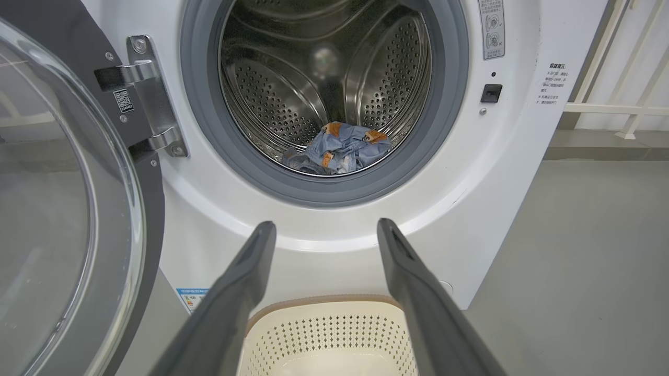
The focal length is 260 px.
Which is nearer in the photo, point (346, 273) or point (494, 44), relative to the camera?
point (494, 44)

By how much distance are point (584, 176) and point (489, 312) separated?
852mm

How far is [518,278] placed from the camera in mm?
614

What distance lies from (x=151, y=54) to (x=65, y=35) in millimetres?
86

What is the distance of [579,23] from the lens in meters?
0.255

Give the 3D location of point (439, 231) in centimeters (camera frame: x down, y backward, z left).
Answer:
(7.8, -40.8, -16.7)

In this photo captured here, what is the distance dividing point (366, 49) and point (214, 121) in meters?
0.396

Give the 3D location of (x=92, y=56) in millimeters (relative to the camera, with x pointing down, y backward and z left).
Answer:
(-109, -213, 208)

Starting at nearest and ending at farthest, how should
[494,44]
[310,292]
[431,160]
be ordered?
[494,44] → [431,160] → [310,292]

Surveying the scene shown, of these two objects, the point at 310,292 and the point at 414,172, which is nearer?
the point at 414,172

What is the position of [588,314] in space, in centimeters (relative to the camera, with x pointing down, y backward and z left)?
(28.7, -53.3, -55.6)

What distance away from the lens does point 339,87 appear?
61.1 centimetres

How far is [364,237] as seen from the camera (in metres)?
0.424

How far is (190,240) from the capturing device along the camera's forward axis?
395mm

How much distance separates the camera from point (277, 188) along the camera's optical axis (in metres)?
0.378

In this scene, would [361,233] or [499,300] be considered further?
[499,300]

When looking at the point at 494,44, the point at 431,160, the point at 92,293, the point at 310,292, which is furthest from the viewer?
the point at 310,292

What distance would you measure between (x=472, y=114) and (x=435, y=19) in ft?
0.405

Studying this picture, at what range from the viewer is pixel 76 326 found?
0.203 m

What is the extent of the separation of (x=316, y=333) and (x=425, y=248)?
0.252 m

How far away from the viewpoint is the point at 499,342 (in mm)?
493

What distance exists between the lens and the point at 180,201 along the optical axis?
358 mm

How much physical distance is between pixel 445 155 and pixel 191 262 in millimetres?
426
